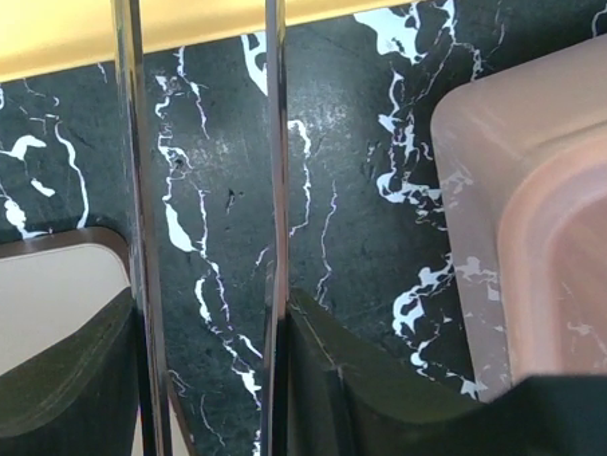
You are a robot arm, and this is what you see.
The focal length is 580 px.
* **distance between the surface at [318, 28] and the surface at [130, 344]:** 6 inches.
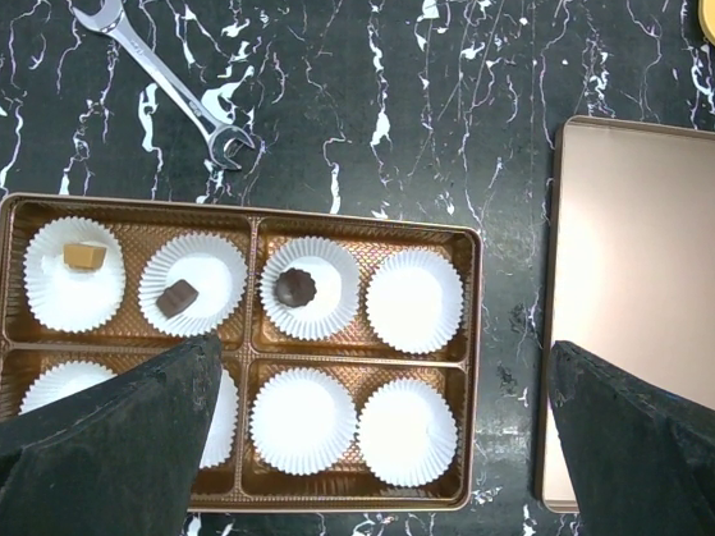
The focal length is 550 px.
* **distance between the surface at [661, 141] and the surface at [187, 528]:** 20 inches.
